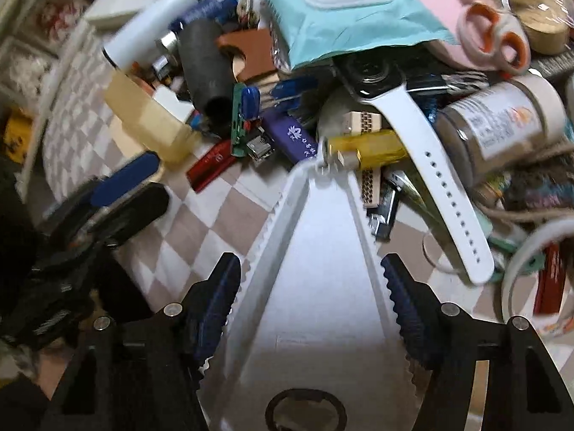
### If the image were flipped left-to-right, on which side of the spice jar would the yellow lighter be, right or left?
Right

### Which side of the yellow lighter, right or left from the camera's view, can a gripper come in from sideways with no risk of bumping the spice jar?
Left

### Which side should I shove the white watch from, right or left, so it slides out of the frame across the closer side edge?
Left

